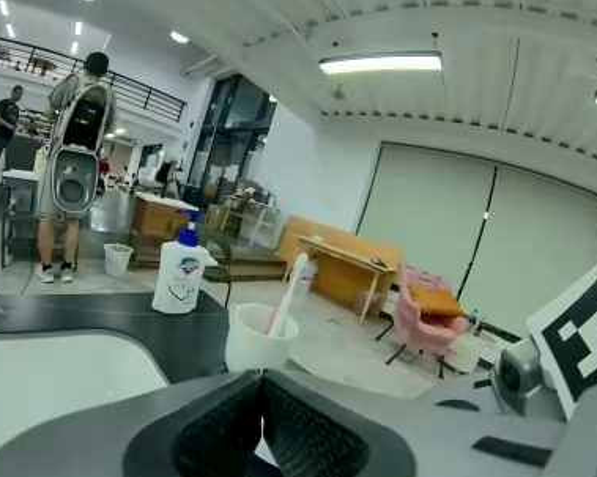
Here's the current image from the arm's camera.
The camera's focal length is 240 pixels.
Estimate how far from the lens the spot at (281, 181) is. Give it in feet. Leave out the unit.
Answer:
15.0
How far from the camera would you say the spot at (287, 60) is? Give it in feet. Leave out the unit.
Answer:
8.8
Tell me the distance between the camera and the spot at (219, 49). Give it in feet. Leave out the unit.
Answer:
7.6
In the actual world, the spot at (342, 110) is how far from the spot at (456, 266)? Give it in feet. Leave out the unit.
Answer:
9.7
Could you check which is nearer to the camera, the spot at (456, 266) or the spot at (342, 110)?
Answer:
spot at (456, 266)
